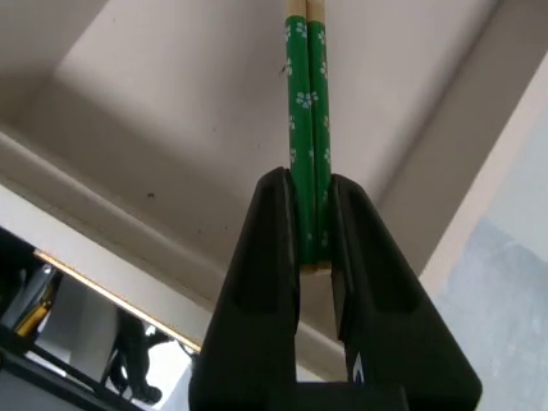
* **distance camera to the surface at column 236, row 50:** 40.1 centimeters
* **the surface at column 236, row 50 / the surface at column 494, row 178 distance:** 25.6 centimeters
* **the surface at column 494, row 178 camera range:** 30.8 centimeters
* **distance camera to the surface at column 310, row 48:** 14.0 centimeters
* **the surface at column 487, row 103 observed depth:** 35.0 centimeters
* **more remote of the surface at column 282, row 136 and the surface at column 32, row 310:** the surface at column 32, row 310
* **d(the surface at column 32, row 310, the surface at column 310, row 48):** 60.0 centimeters
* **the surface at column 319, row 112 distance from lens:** 13.5 centimeters
